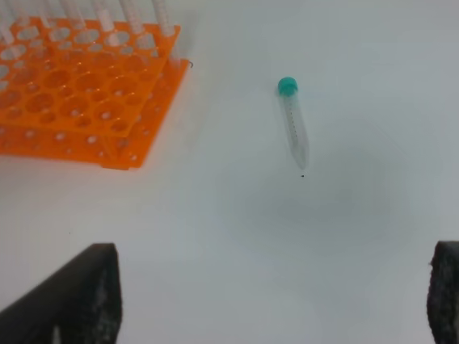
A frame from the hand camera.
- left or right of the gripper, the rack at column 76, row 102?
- Left, judging by the image.
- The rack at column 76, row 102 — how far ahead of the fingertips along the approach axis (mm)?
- I'd say 332 mm.
